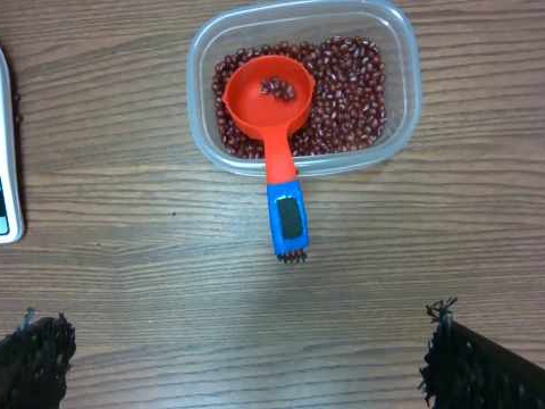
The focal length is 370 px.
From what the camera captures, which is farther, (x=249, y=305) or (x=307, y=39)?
(x=249, y=305)

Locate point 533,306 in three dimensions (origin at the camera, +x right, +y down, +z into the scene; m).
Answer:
(0.217, 0.085, 0.316)

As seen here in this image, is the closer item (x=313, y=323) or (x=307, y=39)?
(x=307, y=39)

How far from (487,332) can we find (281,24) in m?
0.30

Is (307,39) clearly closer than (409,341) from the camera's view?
Yes

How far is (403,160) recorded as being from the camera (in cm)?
32.2

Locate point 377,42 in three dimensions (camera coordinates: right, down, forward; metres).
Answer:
(0.079, -0.122, 0.280)

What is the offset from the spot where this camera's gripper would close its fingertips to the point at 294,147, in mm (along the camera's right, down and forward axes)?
(22, -81, 204)

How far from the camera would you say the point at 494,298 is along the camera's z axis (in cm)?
31.8

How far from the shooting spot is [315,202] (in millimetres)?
324

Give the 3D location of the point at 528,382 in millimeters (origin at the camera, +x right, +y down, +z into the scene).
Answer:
(44, 31, 66)

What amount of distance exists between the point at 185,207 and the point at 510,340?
299 millimetres

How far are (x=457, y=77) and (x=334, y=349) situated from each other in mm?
256

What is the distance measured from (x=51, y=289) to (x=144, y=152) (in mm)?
154

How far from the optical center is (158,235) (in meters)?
0.33

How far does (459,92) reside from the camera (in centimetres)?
32.1

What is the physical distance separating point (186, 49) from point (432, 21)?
0.22m

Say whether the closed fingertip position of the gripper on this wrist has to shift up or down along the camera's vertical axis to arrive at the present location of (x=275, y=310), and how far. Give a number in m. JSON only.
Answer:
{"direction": "down", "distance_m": 0.059}

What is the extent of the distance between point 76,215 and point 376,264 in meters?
0.27

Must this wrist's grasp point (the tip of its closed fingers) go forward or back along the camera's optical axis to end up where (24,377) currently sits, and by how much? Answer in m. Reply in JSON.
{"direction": "back", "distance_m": 0.021}

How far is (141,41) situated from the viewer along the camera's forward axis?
1.086 feet

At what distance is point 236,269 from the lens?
0.33 m

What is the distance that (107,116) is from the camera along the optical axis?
331mm

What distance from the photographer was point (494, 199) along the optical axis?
0.32m

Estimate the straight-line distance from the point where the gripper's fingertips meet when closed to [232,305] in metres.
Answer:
0.24
